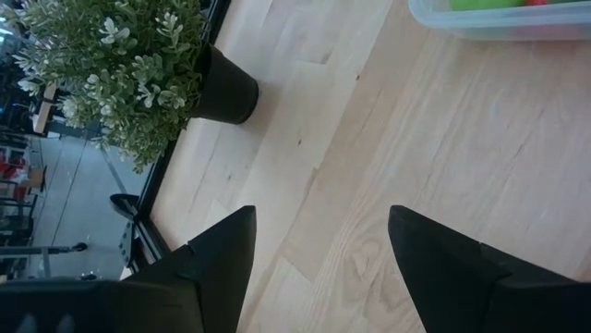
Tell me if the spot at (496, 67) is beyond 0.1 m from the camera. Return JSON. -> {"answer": true}
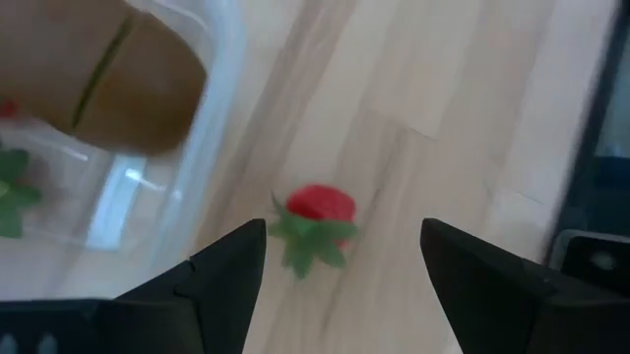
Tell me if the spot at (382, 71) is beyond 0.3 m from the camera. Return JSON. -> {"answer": false}
